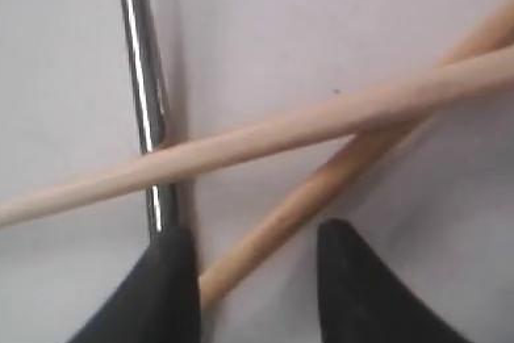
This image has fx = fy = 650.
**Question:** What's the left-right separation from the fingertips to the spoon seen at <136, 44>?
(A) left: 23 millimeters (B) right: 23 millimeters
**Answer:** (A) left: 23 millimeters

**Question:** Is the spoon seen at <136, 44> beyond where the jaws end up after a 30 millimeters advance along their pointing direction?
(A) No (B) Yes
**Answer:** (B) Yes

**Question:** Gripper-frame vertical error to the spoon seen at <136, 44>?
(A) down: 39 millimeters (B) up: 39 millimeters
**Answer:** (B) up: 39 millimeters

